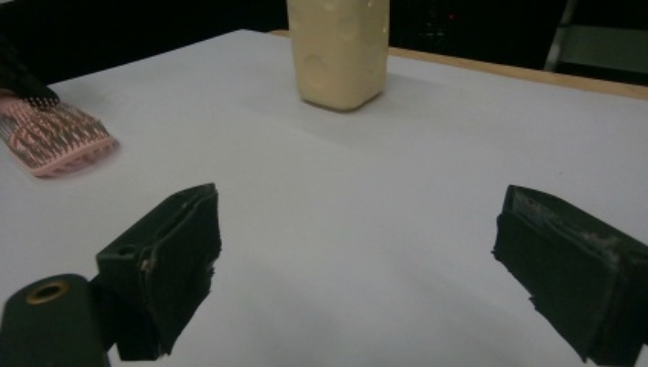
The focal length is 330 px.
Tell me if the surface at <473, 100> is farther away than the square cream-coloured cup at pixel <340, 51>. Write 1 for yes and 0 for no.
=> 1
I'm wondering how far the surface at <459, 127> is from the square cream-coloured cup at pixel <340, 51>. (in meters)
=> 0.130
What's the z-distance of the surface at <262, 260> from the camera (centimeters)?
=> 20.1
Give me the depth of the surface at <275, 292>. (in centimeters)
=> 18.2
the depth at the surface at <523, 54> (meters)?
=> 1.508
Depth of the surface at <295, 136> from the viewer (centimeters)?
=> 31.4
